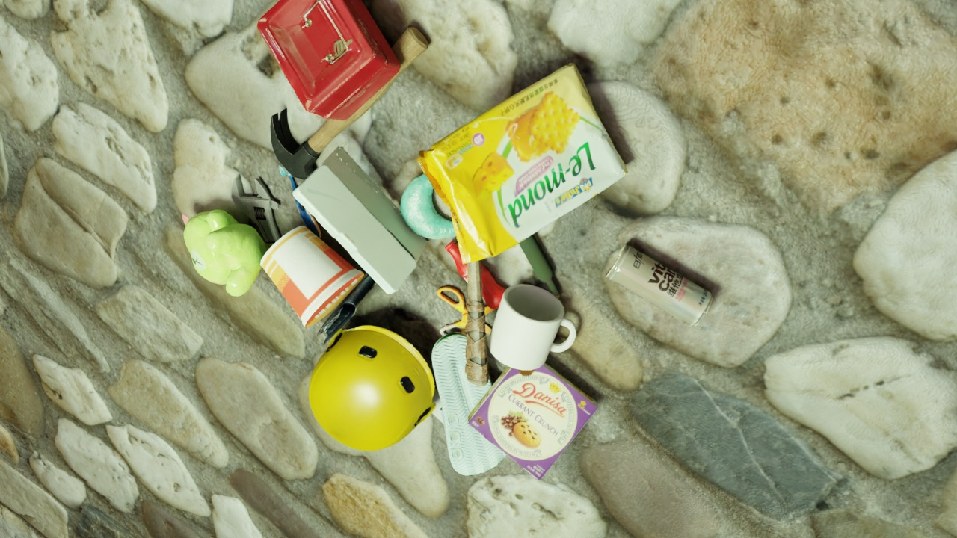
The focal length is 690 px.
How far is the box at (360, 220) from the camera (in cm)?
97.6
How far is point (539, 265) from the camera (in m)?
0.976
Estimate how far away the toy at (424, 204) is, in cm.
101.3
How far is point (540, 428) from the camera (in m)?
1.038
